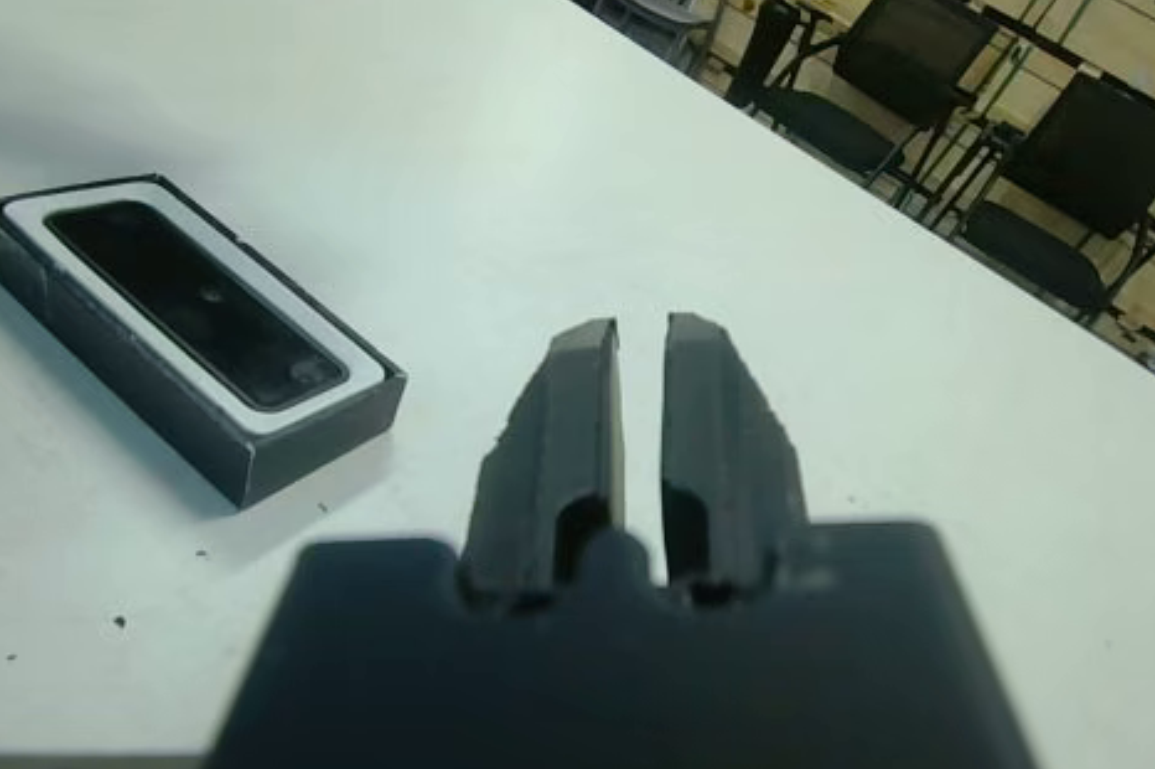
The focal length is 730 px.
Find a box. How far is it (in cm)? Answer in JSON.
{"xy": [144, 405], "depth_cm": 17.8}
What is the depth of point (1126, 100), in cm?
235.3
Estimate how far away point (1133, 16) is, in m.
2.61
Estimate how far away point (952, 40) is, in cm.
255.4
